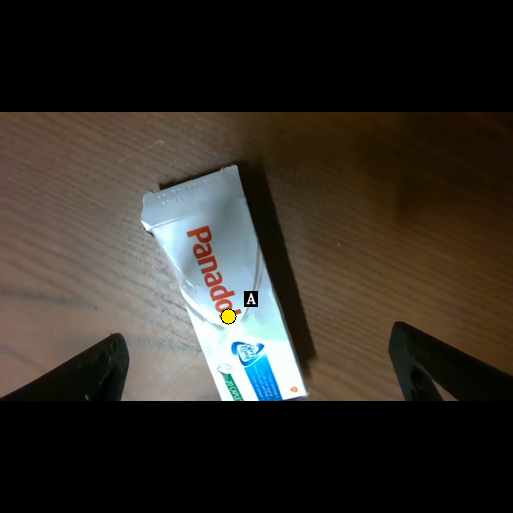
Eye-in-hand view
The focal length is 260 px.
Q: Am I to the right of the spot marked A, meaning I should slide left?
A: yes
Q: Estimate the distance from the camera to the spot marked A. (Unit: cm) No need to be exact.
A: 13 cm
